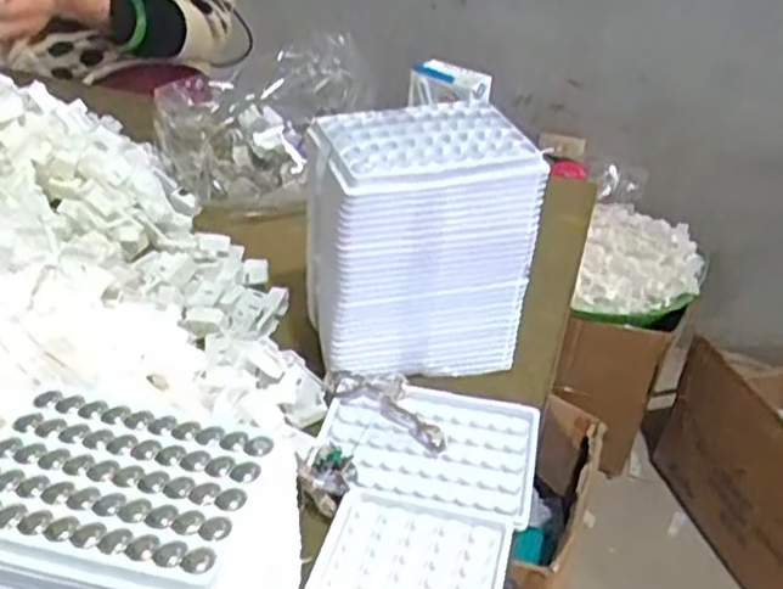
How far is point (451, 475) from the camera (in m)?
0.504
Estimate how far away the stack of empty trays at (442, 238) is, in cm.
55.4
